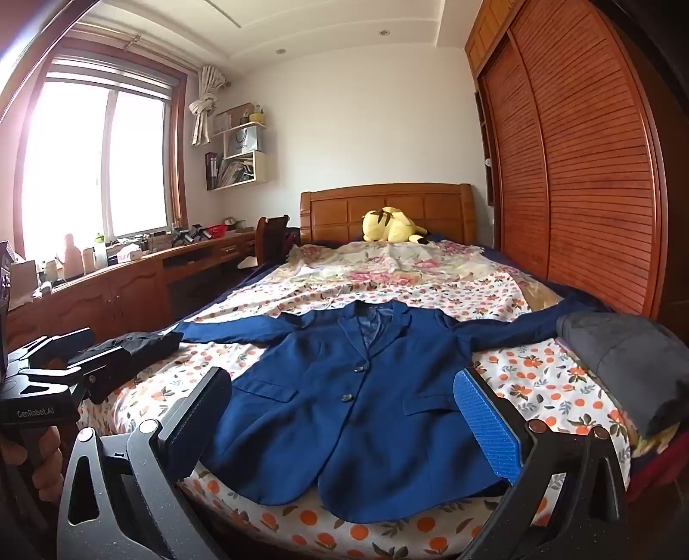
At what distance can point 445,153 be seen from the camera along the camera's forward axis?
1780mm

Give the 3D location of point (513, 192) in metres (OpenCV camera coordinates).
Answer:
(0.945, -0.585, 1.251)

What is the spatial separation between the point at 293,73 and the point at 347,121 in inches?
29.89

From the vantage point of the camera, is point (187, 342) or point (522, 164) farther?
point (522, 164)

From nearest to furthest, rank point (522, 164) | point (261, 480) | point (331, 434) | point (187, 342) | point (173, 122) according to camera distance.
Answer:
point (261, 480), point (331, 434), point (187, 342), point (522, 164), point (173, 122)

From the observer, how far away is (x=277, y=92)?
1.816m

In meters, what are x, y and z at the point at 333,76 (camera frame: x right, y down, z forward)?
(-0.140, -1.852, 1.716)

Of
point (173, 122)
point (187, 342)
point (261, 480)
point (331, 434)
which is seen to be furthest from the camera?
point (173, 122)

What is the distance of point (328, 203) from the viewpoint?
2.009 m

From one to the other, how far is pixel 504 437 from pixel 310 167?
88.90 inches

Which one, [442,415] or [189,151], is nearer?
[442,415]

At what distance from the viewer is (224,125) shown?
1821 mm

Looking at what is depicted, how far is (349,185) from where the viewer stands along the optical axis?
6.584 ft

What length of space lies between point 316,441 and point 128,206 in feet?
6.344

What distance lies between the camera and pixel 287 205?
2144 mm

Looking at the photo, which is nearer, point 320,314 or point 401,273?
point 320,314

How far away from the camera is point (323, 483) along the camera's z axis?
23.6 cm

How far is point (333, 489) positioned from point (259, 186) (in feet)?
7.716

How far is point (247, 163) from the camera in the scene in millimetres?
1906

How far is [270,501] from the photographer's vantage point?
22.2 cm

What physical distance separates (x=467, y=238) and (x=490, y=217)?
307 mm

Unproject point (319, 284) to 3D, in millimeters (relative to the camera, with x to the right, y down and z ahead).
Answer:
(-130, -37, 1132)

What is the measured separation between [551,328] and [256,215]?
90.45 inches
